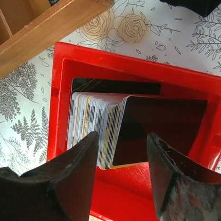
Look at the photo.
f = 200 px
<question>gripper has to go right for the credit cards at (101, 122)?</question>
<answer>no</answer>
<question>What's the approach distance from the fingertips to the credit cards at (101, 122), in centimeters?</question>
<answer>0.6</answer>
